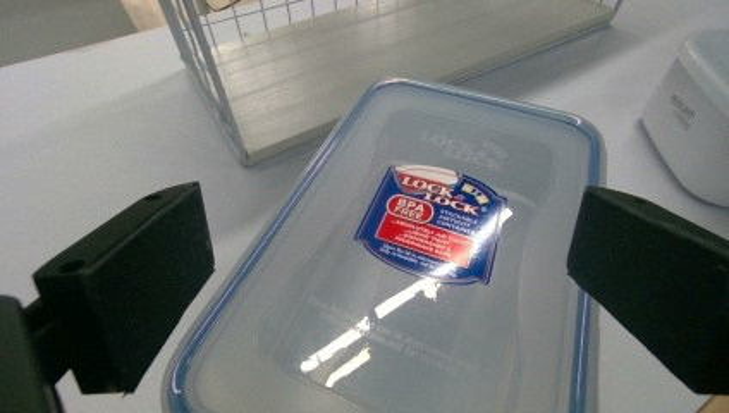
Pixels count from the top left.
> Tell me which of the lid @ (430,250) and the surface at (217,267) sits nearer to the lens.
The lid @ (430,250).
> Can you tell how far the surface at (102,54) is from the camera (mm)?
360 mm.
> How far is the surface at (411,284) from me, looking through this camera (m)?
0.135 m.
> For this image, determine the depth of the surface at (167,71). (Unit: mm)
342 mm.
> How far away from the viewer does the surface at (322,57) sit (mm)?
327 mm.
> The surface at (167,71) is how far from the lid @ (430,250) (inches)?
12.6 in.
